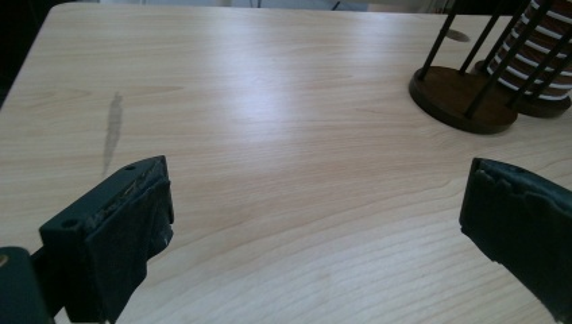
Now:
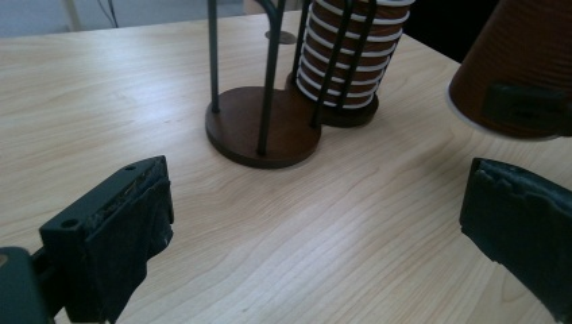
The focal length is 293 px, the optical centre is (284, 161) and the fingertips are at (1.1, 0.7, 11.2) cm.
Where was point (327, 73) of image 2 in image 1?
[541, 63]
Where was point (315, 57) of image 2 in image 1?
[528, 46]
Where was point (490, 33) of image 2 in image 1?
out of view
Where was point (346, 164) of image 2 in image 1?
[541, 144]
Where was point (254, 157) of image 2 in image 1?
[461, 118]
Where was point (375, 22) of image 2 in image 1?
out of view
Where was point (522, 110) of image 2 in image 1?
out of view
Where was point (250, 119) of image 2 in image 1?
[450, 90]
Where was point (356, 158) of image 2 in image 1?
[552, 142]
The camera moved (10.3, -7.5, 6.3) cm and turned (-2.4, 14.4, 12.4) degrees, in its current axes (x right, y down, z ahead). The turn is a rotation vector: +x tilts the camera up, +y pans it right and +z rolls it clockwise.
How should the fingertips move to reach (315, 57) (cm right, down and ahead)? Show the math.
Match in image 1: (528, 46)
Lens distortion: small
Corrected for the turn = (528, 46) rotated by (2.4, -14.4, -12.4) degrees = (401, 13)
Disparity in x = 401 - 315 = 86 px
Pixels from centre = 401 - 284 = 117 px
Depth = (focal length * move right - pixels from centre * move ahead) / disparity = (293 * 10.3 - 117 * 6.3) / 86 = (3017.9 - 737.1) / 86 = 2280.8 / 86 = 26.5 cm
Right of the camera = (x - centre x) * depth / focal length = (315 - 284) * 26.5 / 293 = 2.8 cm
Down from the camera = (y - centre y) * depth / focal length = (57 - 161) * 26.5 / 293 = -9.4 cm
From the fingertips = (right, down, depth) - fingertips = (2.8, -9.4, 26.5) - (1.1, 0.7, 11.2) = (1.7, -10.1, 15.3) cm
Between the fingers? no
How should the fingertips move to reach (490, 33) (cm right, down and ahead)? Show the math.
Match in image 1: out of view, so can't triangulate
Depth: about 19.8 cm
Right of the camera: about 14.1 cm
Down from the camera: about -8.8 cm
From the fingertips = (right, down, depth) - fingertips = (14.1, -8.8, 19.8) - (1.1, 0.7, 11.2) = (13.0, -9.5, 8.6) cm
Between the fingers? no
